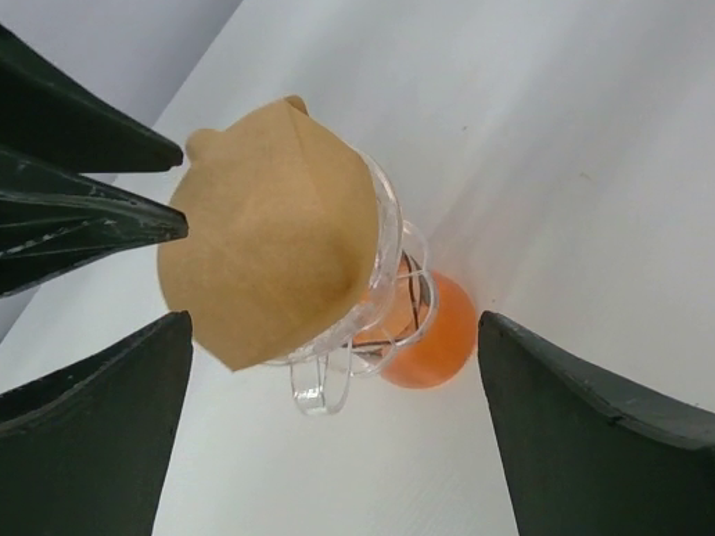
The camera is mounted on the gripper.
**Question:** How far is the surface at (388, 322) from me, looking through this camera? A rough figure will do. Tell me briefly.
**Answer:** Somewhere near 29 cm.

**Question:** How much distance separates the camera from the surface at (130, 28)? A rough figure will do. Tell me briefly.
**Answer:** 59 cm.

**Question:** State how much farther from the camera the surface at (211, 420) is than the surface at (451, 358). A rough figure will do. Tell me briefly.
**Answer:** Looks like 9 cm.

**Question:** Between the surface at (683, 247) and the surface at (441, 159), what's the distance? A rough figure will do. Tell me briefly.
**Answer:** Estimated: 19 cm.

